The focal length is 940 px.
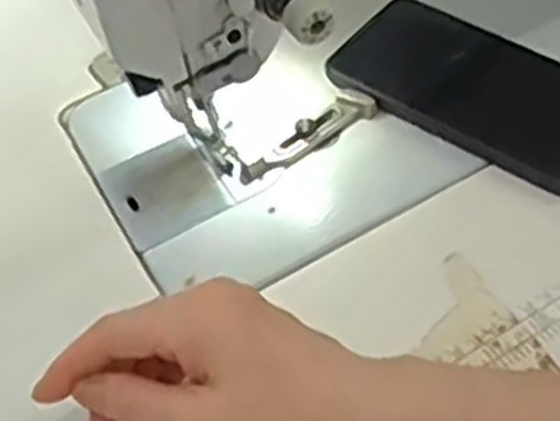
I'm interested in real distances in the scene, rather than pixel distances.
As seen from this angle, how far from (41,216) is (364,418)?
0.864ft

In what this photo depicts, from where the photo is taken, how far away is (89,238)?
1.782ft

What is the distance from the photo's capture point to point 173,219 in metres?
0.494

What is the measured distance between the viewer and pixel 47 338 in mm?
547

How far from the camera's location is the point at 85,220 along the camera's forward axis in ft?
1.782

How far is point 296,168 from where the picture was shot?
50.2 cm

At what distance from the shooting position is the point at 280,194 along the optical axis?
0.494m

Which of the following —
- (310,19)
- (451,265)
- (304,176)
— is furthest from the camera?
(304,176)

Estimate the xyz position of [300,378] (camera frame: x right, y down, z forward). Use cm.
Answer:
(0.8, 6.4, 36.2)

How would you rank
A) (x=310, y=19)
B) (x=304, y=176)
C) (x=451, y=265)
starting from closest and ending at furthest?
(x=310, y=19) → (x=451, y=265) → (x=304, y=176)

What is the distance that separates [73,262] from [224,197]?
108 millimetres

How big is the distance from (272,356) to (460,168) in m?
0.180

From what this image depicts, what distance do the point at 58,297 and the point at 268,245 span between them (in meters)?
0.138

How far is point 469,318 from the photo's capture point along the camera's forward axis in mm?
428

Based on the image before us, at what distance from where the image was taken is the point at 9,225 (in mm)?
549

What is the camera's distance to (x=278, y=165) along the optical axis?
0.500 m

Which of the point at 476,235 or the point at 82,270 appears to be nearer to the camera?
the point at 476,235

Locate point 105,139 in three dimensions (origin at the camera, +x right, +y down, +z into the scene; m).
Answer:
(-0.097, -0.040, 0.535)

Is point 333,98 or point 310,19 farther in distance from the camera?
point 333,98

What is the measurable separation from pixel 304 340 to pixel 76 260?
20.6cm

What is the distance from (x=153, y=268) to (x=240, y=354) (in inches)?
5.14

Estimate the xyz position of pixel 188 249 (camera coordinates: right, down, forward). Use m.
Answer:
(-0.046, 0.020, 0.481)
